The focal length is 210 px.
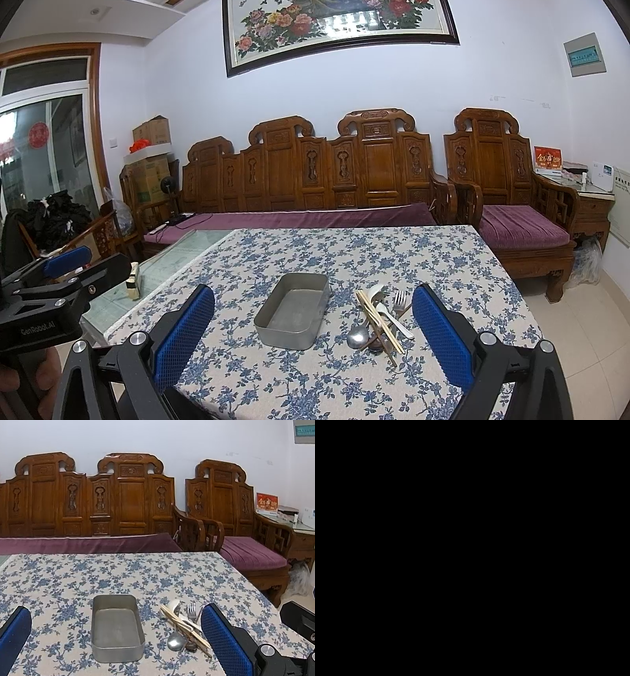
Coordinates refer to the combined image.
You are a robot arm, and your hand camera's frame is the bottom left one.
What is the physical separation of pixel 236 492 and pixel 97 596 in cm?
163.6

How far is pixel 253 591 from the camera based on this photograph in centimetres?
76.2

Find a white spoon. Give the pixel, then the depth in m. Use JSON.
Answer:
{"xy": [173, 607], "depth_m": 0.601}

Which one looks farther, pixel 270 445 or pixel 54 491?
pixel 270 445

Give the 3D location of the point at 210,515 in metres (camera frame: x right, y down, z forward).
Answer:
(0.469, -0.279, 1.765)

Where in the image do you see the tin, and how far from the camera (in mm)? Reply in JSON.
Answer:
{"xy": [117, 628], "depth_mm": 532}

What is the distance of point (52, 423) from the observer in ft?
4.359

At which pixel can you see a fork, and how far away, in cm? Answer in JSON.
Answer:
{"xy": [191, 611], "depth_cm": 63.4}

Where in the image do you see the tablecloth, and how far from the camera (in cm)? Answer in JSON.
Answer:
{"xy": [55, 589], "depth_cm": 66.4}

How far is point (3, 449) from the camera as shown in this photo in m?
1.286

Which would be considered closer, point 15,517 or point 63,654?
point 63,654

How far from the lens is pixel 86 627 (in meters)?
0.518

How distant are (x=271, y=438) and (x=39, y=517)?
92.11 inches

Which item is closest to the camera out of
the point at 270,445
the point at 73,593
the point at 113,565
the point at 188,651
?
the point at 188,651

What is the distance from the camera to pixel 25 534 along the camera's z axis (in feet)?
4.758

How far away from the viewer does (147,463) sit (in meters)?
1.585

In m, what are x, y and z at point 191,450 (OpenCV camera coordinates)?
(0.317, -0.824, 1.642)

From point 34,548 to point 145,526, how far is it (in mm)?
852

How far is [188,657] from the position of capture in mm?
458

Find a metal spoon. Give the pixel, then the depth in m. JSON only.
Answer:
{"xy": [175, 642], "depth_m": 0.506}

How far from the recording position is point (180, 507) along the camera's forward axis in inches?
69.96

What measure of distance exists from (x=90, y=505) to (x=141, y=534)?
0.468 meters
